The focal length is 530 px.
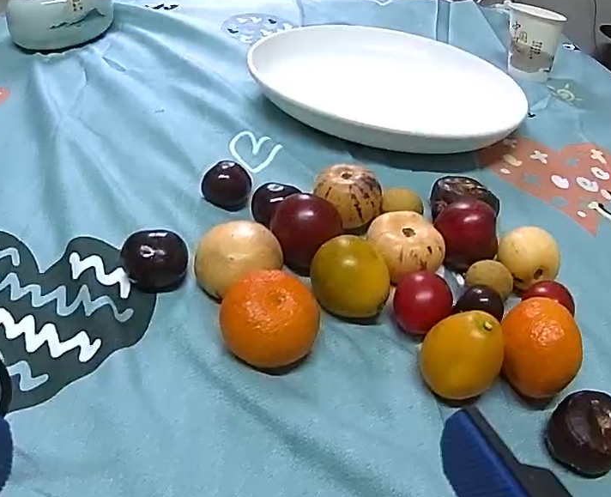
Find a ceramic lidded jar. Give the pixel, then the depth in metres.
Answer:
(59, 5), 0.515 metres

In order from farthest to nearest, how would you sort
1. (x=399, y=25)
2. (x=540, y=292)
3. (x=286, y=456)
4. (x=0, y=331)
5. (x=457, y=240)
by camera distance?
(x=399, y=25) > (x=457, y=240) > (x=540, y=292) > (x=0, y=331) > (x=286, y=456)

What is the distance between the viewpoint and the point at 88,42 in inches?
22.58

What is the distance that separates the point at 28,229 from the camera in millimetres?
296

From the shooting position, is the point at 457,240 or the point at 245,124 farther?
the point at 245,124

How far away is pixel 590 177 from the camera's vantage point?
409 millimetres

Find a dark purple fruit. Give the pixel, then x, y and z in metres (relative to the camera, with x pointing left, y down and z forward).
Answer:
(587, 433), at (-0.129, 0.079, 0.201)

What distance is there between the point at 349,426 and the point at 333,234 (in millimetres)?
107

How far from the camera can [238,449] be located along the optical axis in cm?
20.3

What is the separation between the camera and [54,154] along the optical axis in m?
0.36

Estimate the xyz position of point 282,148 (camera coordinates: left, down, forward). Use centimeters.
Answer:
(1.6, -7.4, 38.8)

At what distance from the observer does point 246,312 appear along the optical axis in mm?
227

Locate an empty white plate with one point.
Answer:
[387,88]

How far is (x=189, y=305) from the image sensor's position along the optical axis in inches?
10.35

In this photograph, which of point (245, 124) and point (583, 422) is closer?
point (583, 422)

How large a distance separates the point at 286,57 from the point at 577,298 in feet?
1.14

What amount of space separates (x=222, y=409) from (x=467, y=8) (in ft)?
2.40

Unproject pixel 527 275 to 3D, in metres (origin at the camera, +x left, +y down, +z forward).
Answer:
(-0.126, 0.014, 0.280)

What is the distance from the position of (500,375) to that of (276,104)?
269 millimetres

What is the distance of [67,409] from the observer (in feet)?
0.68
